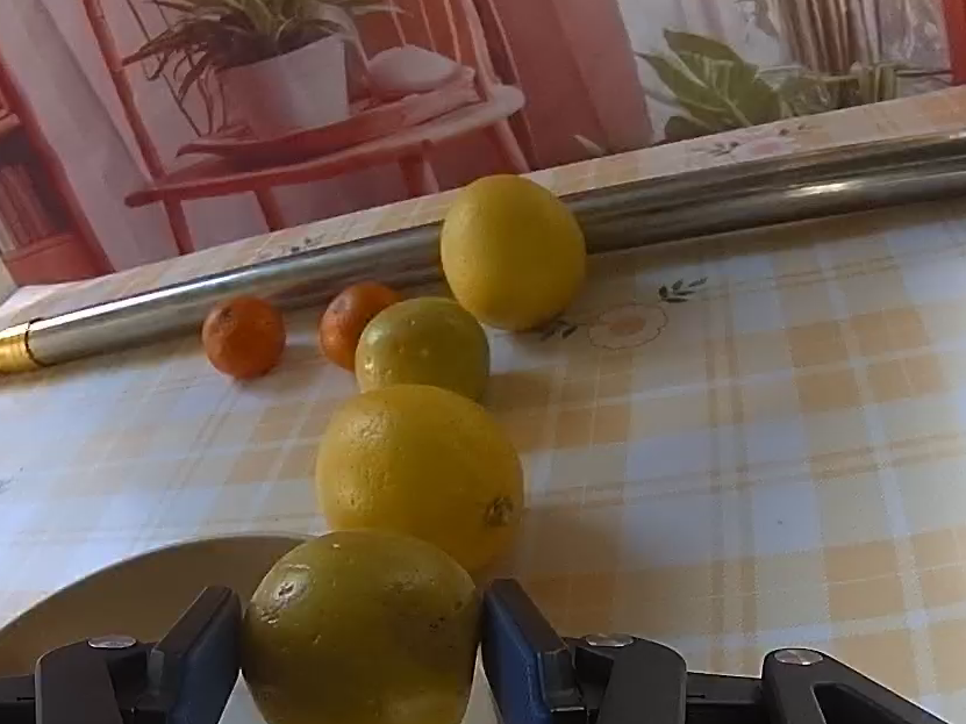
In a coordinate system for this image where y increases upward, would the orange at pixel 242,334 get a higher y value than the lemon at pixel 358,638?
yes
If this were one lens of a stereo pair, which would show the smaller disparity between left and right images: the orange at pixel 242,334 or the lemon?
the orange
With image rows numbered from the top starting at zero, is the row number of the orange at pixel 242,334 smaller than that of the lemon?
yes
